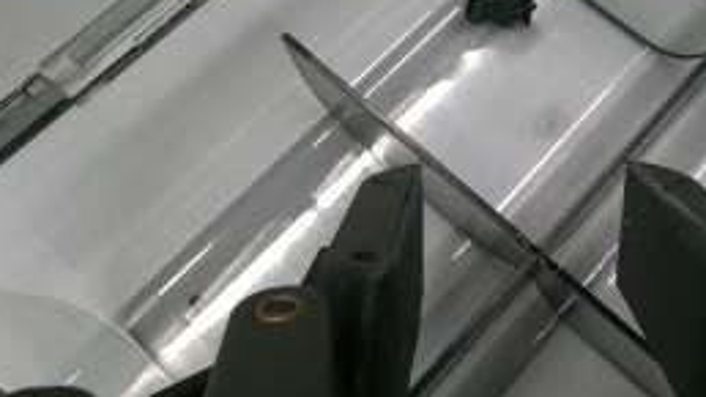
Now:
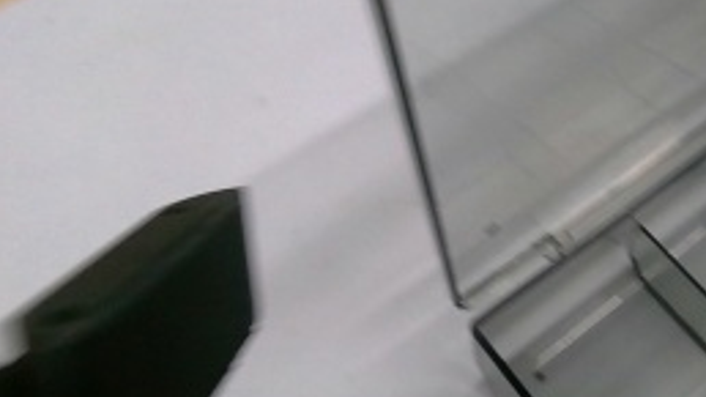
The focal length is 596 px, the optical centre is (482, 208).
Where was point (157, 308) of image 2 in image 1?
on the gripper
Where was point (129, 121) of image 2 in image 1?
out of view
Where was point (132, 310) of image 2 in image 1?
on the gripper
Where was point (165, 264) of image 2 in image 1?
on the gripper
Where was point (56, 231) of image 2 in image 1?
out of view
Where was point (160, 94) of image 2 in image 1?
out of view
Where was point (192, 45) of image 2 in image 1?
out of view
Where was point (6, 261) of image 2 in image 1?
out of view
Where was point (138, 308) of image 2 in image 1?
on the gripper
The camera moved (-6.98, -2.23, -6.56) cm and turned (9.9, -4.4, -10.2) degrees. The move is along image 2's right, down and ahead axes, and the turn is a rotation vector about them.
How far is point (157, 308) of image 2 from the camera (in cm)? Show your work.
Same point in image 1: it moves with the camera, so can't triangulate
Estimated depth ≈ 7.0 cm
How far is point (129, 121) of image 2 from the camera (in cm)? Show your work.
Same point in image 1: out of view, so can't triangulate
Estimated depth ≈ 22.1 cm
